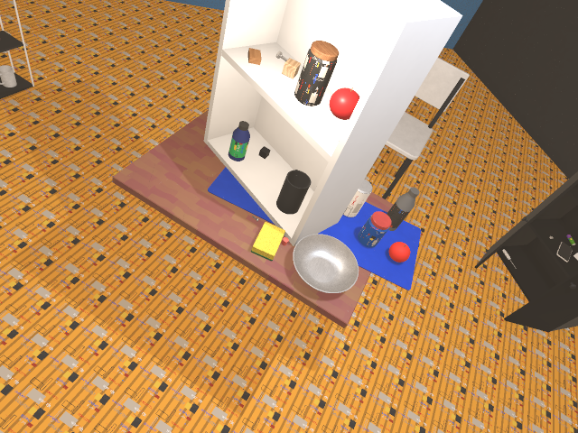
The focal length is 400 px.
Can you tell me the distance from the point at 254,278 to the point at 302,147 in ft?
3.175

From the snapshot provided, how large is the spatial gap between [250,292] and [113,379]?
696 millimetres

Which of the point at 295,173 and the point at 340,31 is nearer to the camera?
the point at 340,31

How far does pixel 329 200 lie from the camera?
1047mm

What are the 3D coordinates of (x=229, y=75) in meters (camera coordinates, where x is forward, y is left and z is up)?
(1.144, 0.171, 0.408)

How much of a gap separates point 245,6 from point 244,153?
0.419 metres

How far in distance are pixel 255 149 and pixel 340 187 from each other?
0.419m

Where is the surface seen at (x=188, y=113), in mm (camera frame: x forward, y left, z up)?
(2691, 683, 702)

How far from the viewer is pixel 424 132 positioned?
8.209 feet

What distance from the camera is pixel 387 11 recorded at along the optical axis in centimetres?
67.3

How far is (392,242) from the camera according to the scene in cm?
125.9

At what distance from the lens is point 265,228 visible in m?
1.115

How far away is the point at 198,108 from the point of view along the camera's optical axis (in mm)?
2751

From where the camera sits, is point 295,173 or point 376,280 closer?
point 295,173

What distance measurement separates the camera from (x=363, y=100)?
0.775m

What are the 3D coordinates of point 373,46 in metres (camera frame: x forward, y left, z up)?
(0.933, -0.199, 0.400)

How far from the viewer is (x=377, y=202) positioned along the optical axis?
1364 millimetres

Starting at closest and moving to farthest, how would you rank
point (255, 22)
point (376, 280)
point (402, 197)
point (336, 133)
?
point (336, 133)
point (255, 22)
point (402, 197)
point (376, 280)

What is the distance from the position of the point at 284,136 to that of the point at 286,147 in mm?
36

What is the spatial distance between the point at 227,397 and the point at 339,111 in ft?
4.129

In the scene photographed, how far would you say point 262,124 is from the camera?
4.448 feet

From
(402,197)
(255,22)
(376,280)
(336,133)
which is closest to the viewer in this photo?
(336,133)
